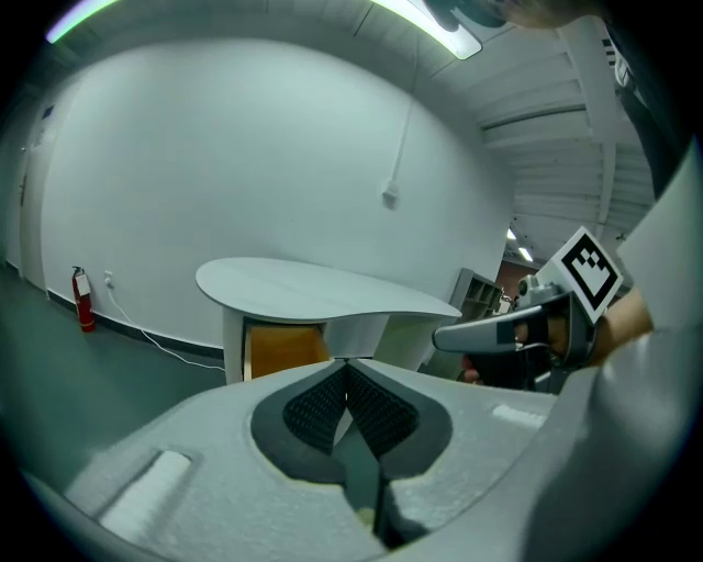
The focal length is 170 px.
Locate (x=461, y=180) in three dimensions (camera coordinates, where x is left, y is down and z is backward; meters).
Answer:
(-0.965, -0.860, -1.149)

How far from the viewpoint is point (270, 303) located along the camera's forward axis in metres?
0.35

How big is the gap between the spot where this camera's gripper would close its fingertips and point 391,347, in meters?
0.88

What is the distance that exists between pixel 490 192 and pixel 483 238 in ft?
1.69

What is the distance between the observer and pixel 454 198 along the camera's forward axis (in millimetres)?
1163

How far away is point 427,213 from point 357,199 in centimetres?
56.4

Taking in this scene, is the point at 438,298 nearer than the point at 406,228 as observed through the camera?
No

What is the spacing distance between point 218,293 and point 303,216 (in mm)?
653

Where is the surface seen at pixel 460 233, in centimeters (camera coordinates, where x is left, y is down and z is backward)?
(-98.3, -41.4, -128.8)

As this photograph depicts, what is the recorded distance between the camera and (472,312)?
1.73 metres

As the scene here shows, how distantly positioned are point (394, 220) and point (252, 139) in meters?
0.96

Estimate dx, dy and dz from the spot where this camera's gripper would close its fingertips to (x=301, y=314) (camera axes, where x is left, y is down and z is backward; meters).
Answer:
(0.113, 0.022, -0.235)

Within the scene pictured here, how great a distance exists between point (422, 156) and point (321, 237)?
0.94m

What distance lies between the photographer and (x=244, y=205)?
724 millimetres

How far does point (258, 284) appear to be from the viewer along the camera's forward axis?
0.43 meters

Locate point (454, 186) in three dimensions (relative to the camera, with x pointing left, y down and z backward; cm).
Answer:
(-85.9, -77.7, -113.3)

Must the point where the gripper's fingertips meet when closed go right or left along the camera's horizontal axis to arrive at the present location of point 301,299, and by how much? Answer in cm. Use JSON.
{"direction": "left", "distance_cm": 13.6}

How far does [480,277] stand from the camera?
1.40 metres

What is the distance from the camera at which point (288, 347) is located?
0.49 metres

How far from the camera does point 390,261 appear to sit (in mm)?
1105

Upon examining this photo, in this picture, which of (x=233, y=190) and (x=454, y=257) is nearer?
(x=233, y=190)

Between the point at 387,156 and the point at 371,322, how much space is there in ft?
3.77

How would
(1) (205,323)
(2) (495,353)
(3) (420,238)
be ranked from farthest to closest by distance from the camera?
(3) (420,238), (1) (205,323), (2) (495,353)

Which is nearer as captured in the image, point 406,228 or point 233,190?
point 233,190

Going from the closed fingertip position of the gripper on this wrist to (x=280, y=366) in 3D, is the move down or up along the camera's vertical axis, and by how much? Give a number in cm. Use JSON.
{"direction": "down", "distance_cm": 22.5}

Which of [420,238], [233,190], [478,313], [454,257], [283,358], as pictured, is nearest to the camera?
[283,358]

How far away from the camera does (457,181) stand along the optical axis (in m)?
1.14
